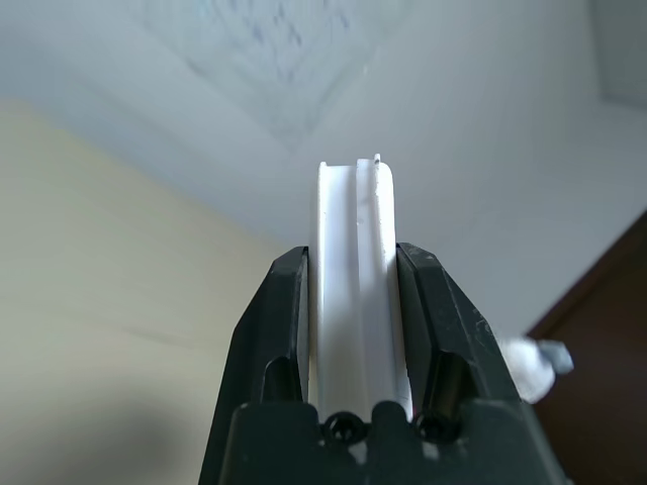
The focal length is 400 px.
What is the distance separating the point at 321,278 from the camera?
0.369 feet

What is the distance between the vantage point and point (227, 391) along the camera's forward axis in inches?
2.91

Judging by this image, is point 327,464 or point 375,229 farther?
point 375,229

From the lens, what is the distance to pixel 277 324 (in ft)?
0.286

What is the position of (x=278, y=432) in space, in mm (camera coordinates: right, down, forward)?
(-7, 30, 64)

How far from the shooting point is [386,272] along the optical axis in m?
0.110

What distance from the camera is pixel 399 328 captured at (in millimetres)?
104

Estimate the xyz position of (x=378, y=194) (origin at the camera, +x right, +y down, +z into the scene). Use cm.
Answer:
(1.6, -1.4, 11.6)

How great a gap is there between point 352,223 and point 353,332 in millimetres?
30

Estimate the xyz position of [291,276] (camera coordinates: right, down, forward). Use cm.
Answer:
(-0.8, 0.8, 10.3)

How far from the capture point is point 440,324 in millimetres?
84

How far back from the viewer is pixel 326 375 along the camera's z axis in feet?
0.346

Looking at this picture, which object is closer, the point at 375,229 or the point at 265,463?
the point at 265,463

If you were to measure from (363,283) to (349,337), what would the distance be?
0.050 feet

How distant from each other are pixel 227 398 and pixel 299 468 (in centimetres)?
2.0

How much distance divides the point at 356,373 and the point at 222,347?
525mm

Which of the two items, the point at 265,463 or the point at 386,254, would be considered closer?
the point at 265,463

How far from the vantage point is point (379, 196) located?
11.6 centimetres

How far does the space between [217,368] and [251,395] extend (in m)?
0.504

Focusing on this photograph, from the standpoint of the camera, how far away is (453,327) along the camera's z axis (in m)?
0.083
